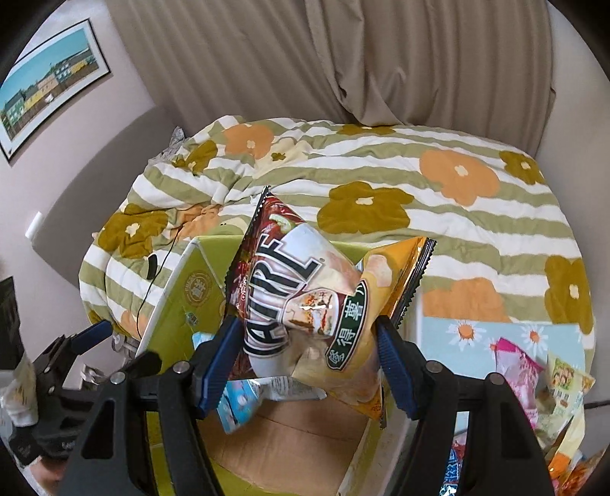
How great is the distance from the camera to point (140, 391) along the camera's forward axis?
59 millimetres

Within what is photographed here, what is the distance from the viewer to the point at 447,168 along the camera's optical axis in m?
0.626

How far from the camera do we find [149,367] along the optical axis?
0.379 feet

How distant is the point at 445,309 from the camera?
0.439m

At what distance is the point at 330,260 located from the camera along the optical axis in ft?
0.355

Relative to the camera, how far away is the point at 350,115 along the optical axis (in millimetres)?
1004

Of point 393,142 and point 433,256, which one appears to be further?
point 393,142

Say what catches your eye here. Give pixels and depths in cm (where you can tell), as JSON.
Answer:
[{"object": "beige curtain", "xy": [343, 57]}, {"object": "pale daisy-print sheet", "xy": [477, 332], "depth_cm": 25.0}, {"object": "chip bag", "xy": [301, 298], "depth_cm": 9.8}, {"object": "striped floral quilt", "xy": [381, 183], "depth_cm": 67.3}]

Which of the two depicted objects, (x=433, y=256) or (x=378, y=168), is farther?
(x=378, y=168)

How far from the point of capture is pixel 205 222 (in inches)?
30.59

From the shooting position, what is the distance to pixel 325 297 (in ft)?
0.325

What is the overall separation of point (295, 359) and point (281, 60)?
1222 millimetres

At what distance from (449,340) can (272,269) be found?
0.275 meters

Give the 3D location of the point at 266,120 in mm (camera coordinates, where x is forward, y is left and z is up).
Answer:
(986, 192, 682)

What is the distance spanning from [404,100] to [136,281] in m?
1.320

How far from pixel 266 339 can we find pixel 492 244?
65.8 cm

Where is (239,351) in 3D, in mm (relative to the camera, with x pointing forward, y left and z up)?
(97, 30, -41)

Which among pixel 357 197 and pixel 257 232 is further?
pixel 357 197
